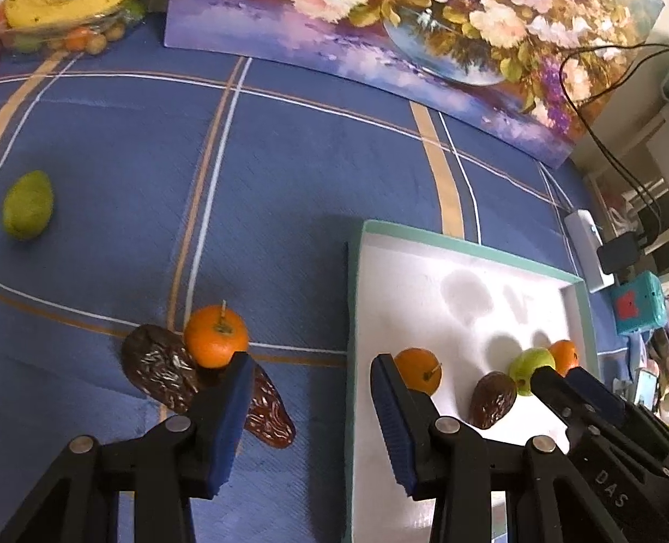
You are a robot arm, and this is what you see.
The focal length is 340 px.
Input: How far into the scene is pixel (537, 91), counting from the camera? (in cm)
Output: Looks like 33.9 centimeters.
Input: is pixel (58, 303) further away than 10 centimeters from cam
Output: Yes.
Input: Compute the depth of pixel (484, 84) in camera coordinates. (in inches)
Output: Pixel (484, 84) sits about 13.3 inches away.
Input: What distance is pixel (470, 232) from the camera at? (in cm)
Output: It's roughly 29.3 centimeters from the lens.
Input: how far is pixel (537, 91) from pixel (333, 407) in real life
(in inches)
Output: About 17.6 inches apart.
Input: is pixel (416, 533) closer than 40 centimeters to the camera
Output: Yes.
